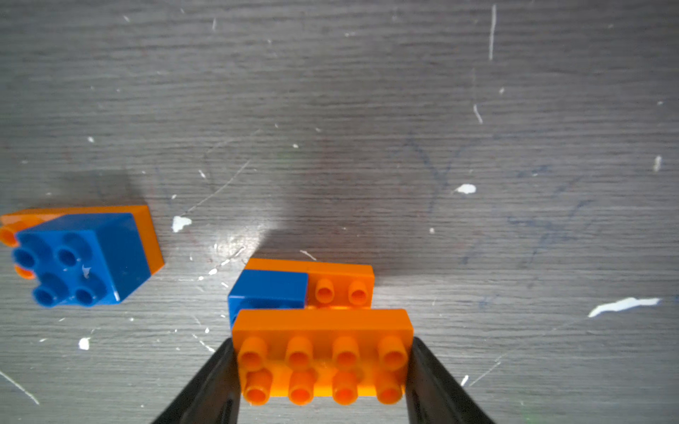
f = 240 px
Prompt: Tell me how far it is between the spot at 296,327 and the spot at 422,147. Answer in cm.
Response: 8.2 centimetres

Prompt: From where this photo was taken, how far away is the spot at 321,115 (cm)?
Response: 9.7 centimetres

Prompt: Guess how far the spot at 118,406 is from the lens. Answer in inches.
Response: 6.3 inches

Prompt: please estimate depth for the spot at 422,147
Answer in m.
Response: 0.099 metres

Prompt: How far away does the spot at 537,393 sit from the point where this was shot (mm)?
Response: 141 millimetres

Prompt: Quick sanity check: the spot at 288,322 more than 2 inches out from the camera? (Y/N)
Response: Y

